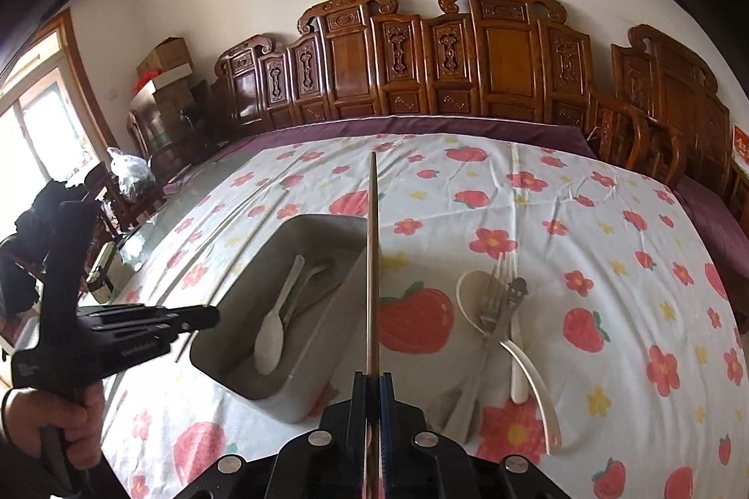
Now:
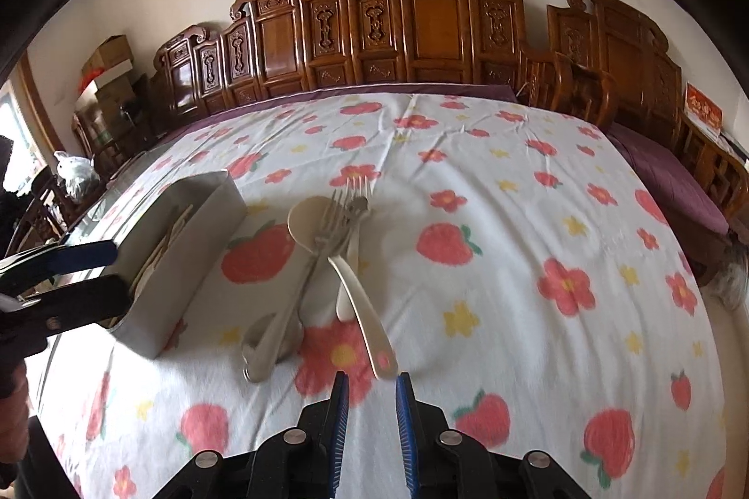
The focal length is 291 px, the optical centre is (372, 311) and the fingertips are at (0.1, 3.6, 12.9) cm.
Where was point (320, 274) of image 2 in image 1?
[491, 355]
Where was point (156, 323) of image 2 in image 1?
[304, 389]
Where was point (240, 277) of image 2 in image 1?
[399, 345]
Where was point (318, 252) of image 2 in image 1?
[489, 333]
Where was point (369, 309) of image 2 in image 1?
[546, 397]
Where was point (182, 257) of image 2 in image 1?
[337, 317]
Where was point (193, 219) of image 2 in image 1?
[347, 273]
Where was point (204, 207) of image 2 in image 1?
[359, 263]
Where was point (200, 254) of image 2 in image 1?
[349, 313]
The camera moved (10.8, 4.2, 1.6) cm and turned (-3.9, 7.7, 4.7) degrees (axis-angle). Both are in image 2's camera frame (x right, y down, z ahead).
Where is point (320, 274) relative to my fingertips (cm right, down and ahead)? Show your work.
In image 1: (491, 355)
Lens distortion: small
With the camera's turn undone = (491, 355) rotated by (3.9, -7.7, -4.7) degrees = (449, 326)
Parallax in x = 449 - 320 = 129 px
Pixels from centre = 449 - 372 = 77 px
Depth = (focal length * move right - pixels from centre * move ahead) / parallax = (291 * 10.8 - 77 * 1.6) / 129 = (3142.8 - 123.2) / 129 = 3019.6 / 129 = 23.4 cm
Right of the camera = (x - centre x) * depth / focal length = (320 - 372) * 23.4 / 291 = -4.2 cm
Down from the camera = (y - centre y) * depth / focal length = (274 - 311) * 23.4 / 291 = -3.0 cm
From the fingertips = (right, down, depth) - fingertips = (-4.2, -3.0, 23.4) - (0.1, 3.6, 12.9) = (-4.3, -6.6, 10.5) cm
Would closing now pinch that exact spot? no
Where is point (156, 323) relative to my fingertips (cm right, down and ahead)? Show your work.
In image 1: (304, 389)
Lens distortion: too large to triangulate
Depth by eye ≈ 19.5 cm
Right of the camera ≈ -18.2 cm
Down from the camera ≈ 1.1 cm
From the fingertips = (right, down, depth) - fingertips = (-18.2, 1.1, 19.5) - (0.1, 3.6, 12.9) = (-18.3, -2.5, 6.6) cm
Would closing now pinch that exact spot? no
